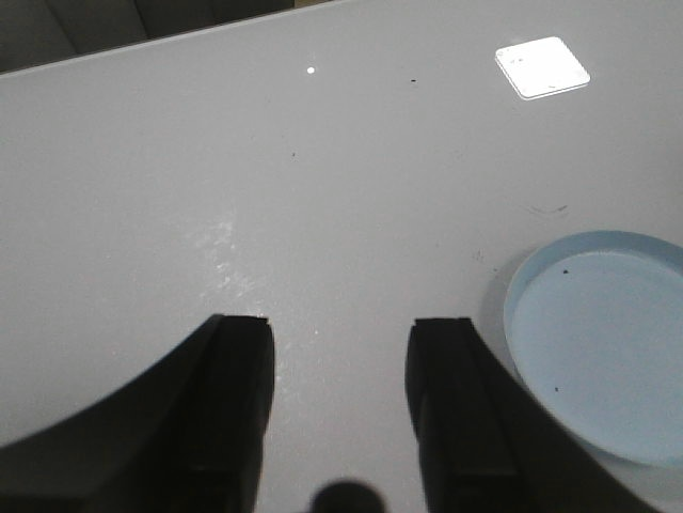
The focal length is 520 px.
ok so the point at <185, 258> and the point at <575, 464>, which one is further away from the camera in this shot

Ranking the point at <185, 258> and the point at <575, 464> by depth, the farther comes out as the point at <185, 258>.

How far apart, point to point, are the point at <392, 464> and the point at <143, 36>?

The direct distance between the point at <392, 464> and the point at <143, 36> works out to 84.0 centimeters.

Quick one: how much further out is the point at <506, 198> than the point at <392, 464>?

Relative to the point at <392, 464>, the point at <506, 198> is further back by 12.5 centimeters.

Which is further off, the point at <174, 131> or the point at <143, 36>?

Comparing the point at <143, 36> and the point at <174, 131>, the more distant object is the point at <143, 36>.

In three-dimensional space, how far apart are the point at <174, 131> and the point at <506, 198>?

The distance from the point at <174, 131> to the point at <506, 198> is 35.3 centimeters.

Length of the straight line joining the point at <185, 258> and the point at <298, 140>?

The direct distance between the point at <185, 258> and the point at <298, 140> works out to 17.1 centimeters.

